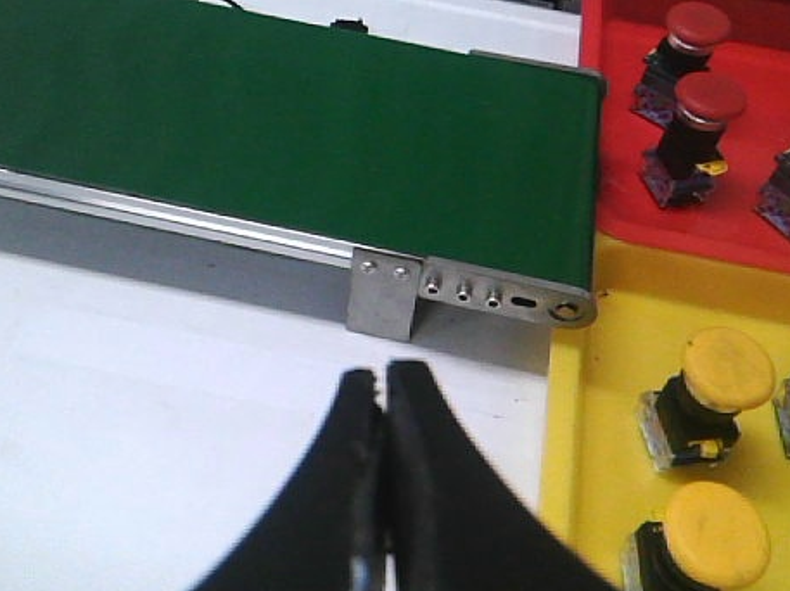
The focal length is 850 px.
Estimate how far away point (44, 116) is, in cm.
42.6
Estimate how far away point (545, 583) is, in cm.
6.6
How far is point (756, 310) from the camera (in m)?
0.458
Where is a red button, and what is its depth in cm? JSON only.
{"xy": [711, 97], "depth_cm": 46.1}
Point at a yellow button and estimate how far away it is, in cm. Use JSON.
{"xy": [718, 540], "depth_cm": 30.7}
